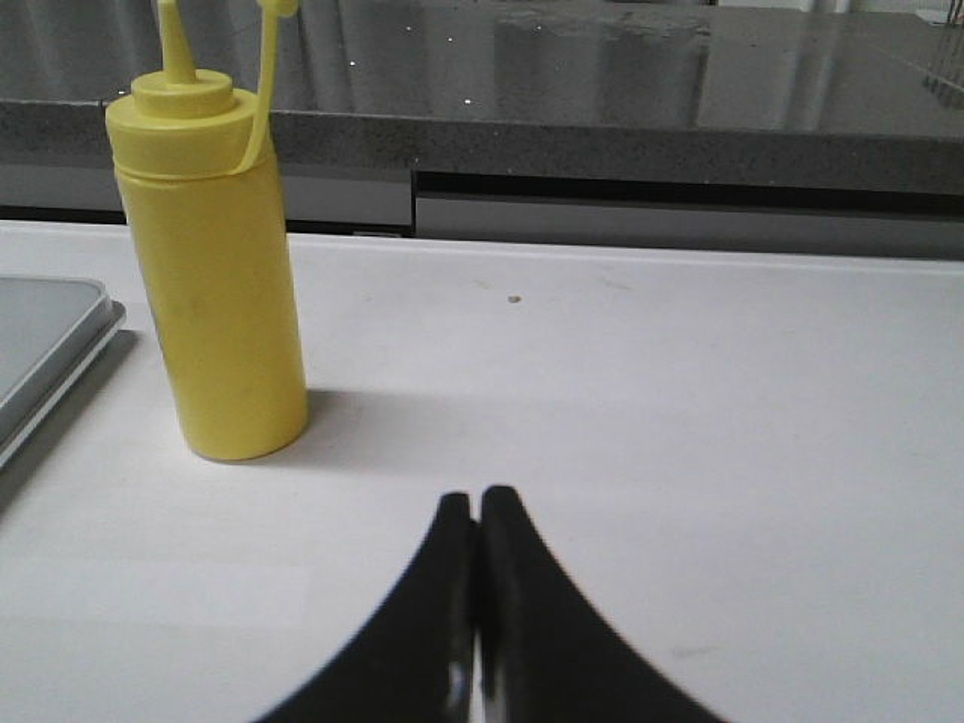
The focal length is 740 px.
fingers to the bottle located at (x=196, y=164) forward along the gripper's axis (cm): 18.7
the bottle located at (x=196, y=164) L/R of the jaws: left
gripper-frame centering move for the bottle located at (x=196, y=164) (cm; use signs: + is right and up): (-11.0, 3.6)
